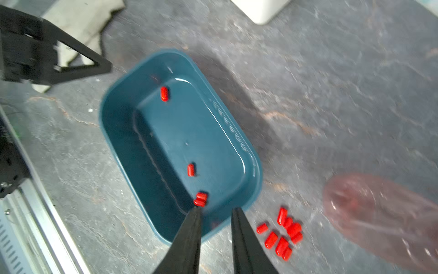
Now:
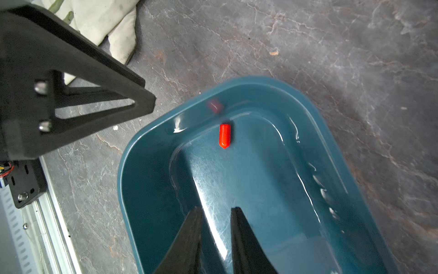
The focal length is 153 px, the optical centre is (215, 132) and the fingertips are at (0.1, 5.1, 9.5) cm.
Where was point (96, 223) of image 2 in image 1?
[79, 184]
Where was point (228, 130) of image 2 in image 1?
[165, 90]
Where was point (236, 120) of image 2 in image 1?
[169, 84]
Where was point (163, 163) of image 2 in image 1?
[127, 118]
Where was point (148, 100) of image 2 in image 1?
[107, 64]
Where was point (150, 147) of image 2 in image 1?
[118, 103]
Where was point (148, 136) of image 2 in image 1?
[114, 93]
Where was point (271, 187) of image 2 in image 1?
[196, 118]
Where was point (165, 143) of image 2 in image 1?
[127, 103]
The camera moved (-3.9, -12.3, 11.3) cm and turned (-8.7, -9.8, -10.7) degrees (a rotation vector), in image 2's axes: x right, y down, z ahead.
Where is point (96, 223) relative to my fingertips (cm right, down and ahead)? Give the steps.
In image 1: (79, 184)
Lens distortion: small
Without the rotation = (79, 184) rotated by (8.7, 9.8, 10.7) degrees = (119, 135)
Disparity in y = 135 − 223 = -88 px
Pixels from centre = 135 − 132 = 3 px
Depth = (focal length × move down − pixels from centre × move ahead) / disparity = (153 × (-12.3) − 3 × 11.3) / (-88) = (-1881.9 − 33.9) / (-88) = -1915.8 / (-88) = 21.8 cm
Right of the camera ≈ -17.0 cm
Down from the camera ≈ 12.2 cm
Offset = (right, down, depth) − fingertips = (-17.0, 12.2, 21.8) − (0.1, 5.1, 9.5) = (-17.1, 7.1, 12.3) cm
Is that point where the fingertips would close? no
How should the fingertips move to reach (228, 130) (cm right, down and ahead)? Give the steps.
In image 1: (165, 90)
Lens distortion: small, but non-square pixels can throw off triangulation
Depth by eye ≈ 16.2 cm
Right of the camera = (x − centre x) × depth / focal length = (228 − 215) × 16.2 / 153 = 1.4 cm
Down from the camera = (y − centre y) × depth / focal length = (130 − 132) × 16.2 / 153 = -0.2 cm
Offset = (right, down, depth) − fingertips = (1.4, -0.2, 16.2) − (0.1, 5.1, 9.5) = (1.3, -5.3, 6.7) cm
Is that point where the fingertips would close? no
